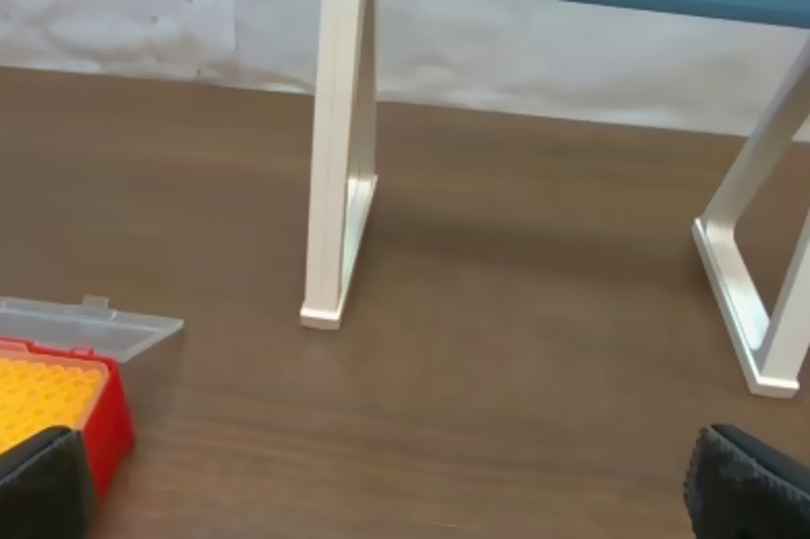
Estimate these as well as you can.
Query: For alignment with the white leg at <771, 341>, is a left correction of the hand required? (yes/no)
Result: No.
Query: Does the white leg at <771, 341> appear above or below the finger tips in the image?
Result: In the image, the white leg at <771, 341> is above the finger tips.
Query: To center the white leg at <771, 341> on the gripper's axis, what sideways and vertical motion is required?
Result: Move 0.228 metres to the right and 0.181 metres down.
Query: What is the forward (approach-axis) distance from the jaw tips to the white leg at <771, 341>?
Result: 0.260 metres ahead.
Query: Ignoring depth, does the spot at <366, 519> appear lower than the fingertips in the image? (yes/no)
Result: Yes.
